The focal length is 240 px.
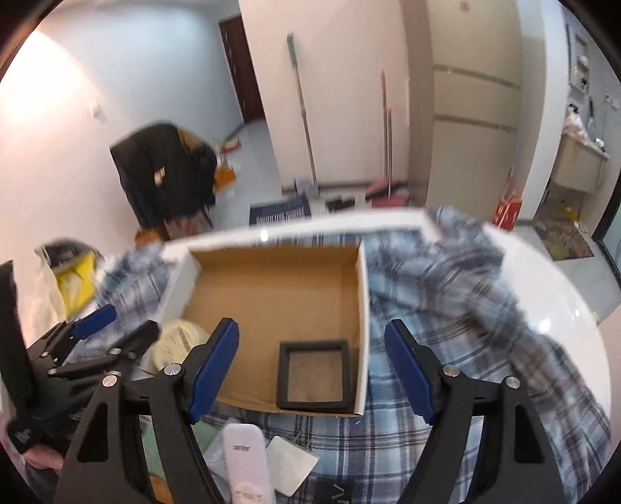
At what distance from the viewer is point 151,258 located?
39.7 centimetres

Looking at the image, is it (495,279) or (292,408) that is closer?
(292,408)

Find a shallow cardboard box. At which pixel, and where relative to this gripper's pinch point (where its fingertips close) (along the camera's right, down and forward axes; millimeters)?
[271, 279], offset (-50, -10, 180)

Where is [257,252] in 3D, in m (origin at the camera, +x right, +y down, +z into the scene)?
(-0.067, -0.008, 0.303)

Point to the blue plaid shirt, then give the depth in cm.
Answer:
(446, 294), 22.9 cm

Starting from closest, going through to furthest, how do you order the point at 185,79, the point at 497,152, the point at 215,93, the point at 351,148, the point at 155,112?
1. the point at 497,152
2. the point at 351,148
3. the point at 155,112
4. the point at 185,79
5. the point at 215,93

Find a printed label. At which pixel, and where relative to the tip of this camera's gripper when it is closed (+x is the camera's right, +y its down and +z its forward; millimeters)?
[178, 343], offset (-139, 53, 85)

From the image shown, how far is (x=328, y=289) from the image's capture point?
0.287 meters

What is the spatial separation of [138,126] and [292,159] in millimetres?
1544

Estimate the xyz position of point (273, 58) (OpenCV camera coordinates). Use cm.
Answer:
(-21.6, -121.5, 105.6)

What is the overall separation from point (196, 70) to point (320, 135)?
2428 millimetres

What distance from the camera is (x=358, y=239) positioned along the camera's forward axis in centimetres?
34.7

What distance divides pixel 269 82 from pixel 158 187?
3.083ft

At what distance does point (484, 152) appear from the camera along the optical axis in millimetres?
895

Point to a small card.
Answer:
(293, 469)

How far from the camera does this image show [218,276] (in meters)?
0.325

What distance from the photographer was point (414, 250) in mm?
300

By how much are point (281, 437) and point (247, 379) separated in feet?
0.252

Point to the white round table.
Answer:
(562, 310)

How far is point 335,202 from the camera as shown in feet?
5.344

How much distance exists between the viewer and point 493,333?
194 mm

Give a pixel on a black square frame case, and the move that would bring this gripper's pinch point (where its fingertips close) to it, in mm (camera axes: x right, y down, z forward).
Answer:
(312,374), offset (2, 80, 91)

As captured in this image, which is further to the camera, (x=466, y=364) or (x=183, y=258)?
(x=183, y=258)
